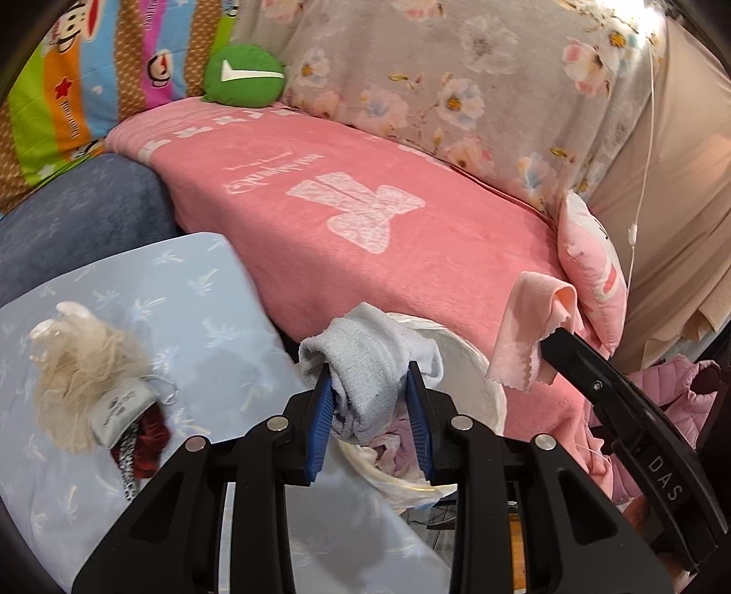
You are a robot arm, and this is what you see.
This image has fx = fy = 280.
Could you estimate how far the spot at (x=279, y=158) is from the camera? 22.5 inches or so.
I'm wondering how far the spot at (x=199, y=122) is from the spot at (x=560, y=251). About 42.5 inches, straight-line.
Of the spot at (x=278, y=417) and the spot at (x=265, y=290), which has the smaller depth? It's the spot at (x=278, y=417).
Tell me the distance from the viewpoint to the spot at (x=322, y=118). That's 37.7 inches.
